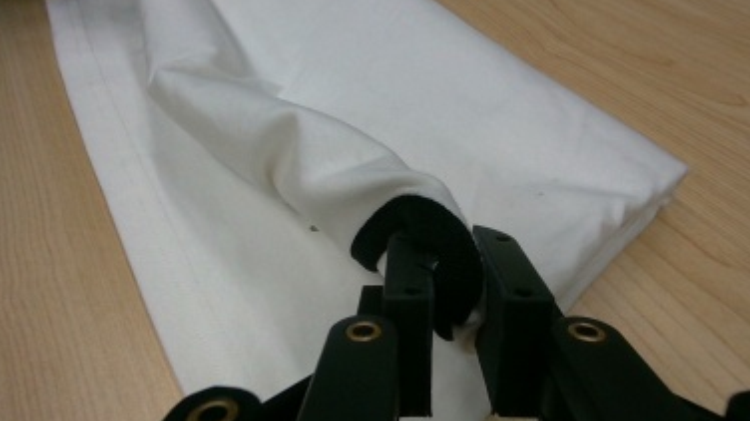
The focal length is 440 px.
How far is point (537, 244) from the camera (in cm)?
14.8
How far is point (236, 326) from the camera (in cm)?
15.1
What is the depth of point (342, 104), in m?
0.194
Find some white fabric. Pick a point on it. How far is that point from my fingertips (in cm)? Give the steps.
Where the fingertips would meet: pixel (442, 258), depth: about 11.2 cm
White fabric: pixel (298, 76), depth: about 20.7 cm
Ahead = object depth - fingertip depth = 20.7 - 11.2 = 9.5 cm
Right of the fingertips: about -6.2 cm
Down from the fingertips: about -8.1 cm
Total distance = sqrt(ahead^2 + right^2 + down^2) = sqrt(9.5^2 + (-6.2)^2 + (-8.1)^2) = 13.9 cm
